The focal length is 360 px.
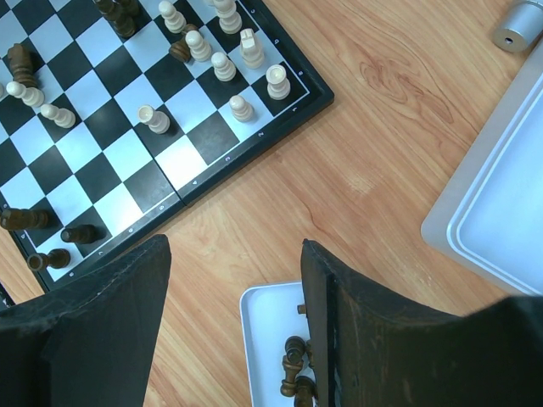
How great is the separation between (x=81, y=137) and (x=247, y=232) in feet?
0.520

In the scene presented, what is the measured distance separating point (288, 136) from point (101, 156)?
15.3 cm

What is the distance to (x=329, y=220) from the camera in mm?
288

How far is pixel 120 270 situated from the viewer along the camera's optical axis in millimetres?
103

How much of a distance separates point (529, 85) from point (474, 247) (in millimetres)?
114

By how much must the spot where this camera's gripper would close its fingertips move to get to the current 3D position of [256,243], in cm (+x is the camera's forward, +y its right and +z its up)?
(14.4, 0.3, -1.5)

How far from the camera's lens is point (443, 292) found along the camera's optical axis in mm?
279

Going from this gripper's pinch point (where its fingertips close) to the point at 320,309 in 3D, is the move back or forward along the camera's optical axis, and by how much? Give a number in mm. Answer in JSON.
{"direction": "back", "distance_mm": 43}

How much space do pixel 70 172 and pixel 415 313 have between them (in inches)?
11.72

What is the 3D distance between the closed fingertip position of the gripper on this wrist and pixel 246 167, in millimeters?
154

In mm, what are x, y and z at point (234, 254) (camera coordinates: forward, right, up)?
(294, -30, -41)

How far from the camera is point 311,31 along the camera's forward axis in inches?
11.61

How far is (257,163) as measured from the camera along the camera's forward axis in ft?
0.967

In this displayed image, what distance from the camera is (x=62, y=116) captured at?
281mm

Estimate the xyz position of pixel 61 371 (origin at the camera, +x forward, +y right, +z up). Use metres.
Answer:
(0.061, -0.037, -0.029)

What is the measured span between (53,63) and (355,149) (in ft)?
0.864

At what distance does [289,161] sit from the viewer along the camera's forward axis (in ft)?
0.960

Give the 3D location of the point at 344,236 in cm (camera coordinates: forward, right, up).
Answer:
(28.7, 5.6, -2.5)

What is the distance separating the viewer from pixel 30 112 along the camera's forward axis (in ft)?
0.974

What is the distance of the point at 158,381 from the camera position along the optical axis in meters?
0.295

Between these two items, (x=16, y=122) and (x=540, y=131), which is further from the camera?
(x=16, y=122)

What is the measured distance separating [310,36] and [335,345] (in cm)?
26.6

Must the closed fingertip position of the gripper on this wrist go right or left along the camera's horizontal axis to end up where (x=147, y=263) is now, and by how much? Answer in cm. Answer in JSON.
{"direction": "left", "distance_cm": 2.4}
